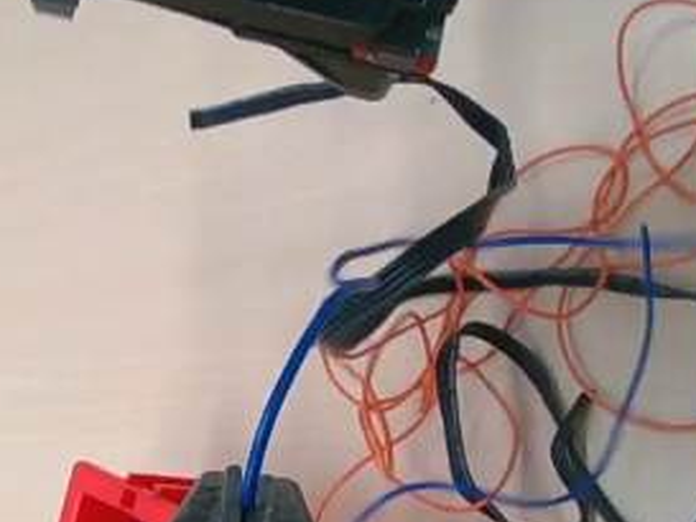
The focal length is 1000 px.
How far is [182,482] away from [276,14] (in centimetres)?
19.8

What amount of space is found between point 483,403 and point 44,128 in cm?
32.0

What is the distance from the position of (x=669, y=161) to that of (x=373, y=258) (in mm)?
119

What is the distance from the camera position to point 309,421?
403mm

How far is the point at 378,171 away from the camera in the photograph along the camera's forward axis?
1.360 feet

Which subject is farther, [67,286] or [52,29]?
[52,29]

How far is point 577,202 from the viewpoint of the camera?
359mm

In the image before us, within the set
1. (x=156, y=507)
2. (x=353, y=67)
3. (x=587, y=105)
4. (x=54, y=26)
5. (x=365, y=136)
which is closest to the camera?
(x=353, y=67)

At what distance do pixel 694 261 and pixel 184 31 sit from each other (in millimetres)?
286

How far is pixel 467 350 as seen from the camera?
370 mm

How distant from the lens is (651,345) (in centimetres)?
33.0

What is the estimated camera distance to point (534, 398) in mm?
348

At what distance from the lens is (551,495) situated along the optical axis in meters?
0.34

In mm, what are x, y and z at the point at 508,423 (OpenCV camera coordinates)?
(56, 58, 352)

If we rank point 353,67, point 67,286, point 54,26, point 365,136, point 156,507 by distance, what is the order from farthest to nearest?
1. point 54,26
2. point 67,286
3. point 365,136
4. point 156,507
5. point 353,67

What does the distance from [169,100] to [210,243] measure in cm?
8.6

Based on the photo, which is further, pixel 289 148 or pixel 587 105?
pixel 289 148

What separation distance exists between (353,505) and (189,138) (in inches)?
7.94

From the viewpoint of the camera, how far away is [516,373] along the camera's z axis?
13.98 inches

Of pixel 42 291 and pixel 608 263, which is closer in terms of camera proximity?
pixel 608 263

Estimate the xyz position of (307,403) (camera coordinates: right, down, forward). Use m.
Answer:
(-0.017, 0.059, 0.406)

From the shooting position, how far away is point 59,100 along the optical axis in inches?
21.89

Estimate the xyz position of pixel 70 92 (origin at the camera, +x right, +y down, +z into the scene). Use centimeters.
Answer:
(-15.3, -9.1, 55.3)
